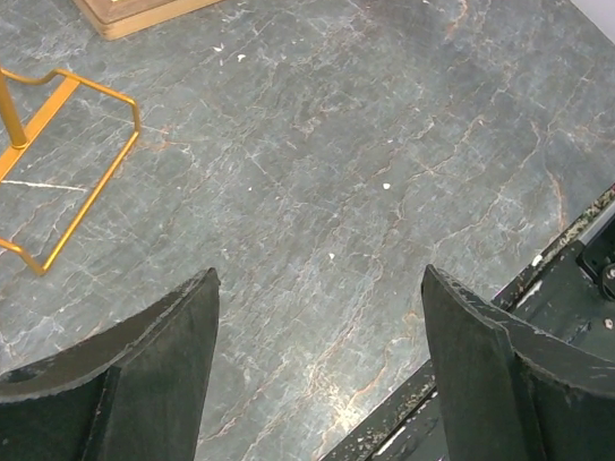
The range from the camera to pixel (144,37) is 495 mm.
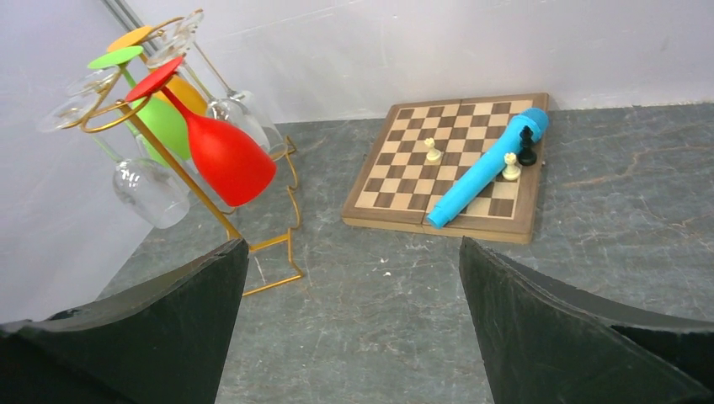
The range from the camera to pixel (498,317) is 108 mm.
